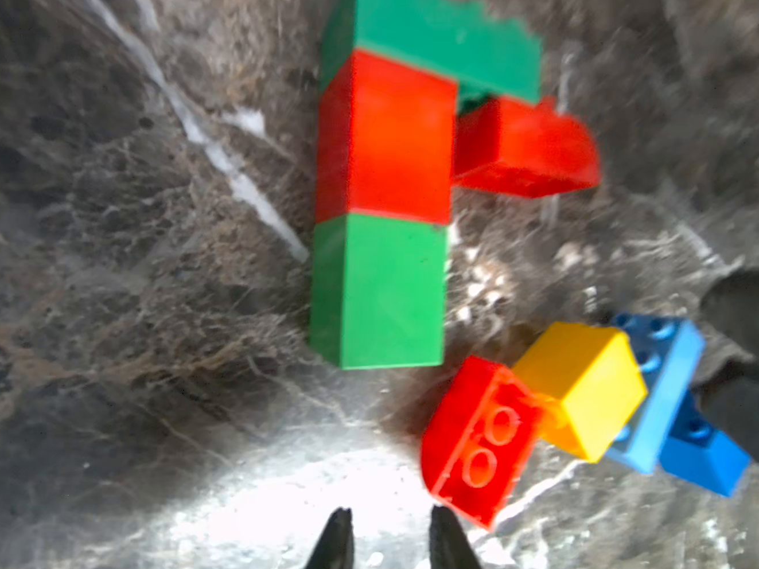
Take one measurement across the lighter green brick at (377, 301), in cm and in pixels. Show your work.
True size ≈ 3.8 cm
Endpoints: (375, 367), (381, 218)
Size in the image = √((381 - 375)² + (367 - 218)²) = 149 px
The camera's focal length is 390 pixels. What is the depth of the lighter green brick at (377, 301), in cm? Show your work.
Distance = focal length · true size / size in the image = 390 · 3.8 / 149 = 9.9 cm
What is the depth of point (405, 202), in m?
0.105
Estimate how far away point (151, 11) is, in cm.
10.4
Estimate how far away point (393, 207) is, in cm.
10.4
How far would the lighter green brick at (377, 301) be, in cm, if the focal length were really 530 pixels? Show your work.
Distance = focal length · true size / size in the image = 530 · 3.8 / 149 = 13.5 cm
